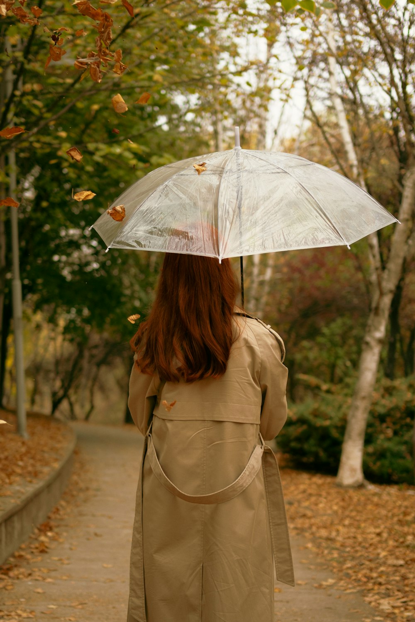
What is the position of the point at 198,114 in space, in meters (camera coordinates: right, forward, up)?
(-0.15, 10.93, 3.58)

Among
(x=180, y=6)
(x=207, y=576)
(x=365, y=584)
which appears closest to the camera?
(x=207, y=576)

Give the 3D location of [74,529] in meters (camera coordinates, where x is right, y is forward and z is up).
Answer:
(-1.43, 6.47, -2.35)

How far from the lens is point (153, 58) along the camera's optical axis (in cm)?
875

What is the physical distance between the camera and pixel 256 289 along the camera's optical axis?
1677 centimetres

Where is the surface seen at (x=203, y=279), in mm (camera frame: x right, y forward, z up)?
(-17, 2520, 133)

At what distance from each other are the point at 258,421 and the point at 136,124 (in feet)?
31.0

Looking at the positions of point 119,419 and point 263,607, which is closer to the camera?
point 263,607

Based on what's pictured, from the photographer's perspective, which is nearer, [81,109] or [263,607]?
[263,607]

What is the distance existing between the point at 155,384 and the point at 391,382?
8.65 m

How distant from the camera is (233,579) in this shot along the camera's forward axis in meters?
2.40

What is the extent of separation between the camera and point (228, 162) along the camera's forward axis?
9.46 ft

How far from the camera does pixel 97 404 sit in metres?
34.9

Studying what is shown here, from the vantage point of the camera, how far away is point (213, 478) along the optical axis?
7.95ft

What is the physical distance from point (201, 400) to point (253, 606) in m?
0.85

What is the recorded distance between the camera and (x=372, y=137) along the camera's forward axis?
872 cm

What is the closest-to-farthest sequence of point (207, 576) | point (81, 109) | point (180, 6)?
point (207, 576) → point (180, 6) → point (81, 109)

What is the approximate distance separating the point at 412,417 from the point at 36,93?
762 cm

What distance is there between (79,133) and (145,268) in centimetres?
480

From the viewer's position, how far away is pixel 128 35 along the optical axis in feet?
23.6

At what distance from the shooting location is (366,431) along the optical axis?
977 centimetres

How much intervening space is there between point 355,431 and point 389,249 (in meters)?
3.09
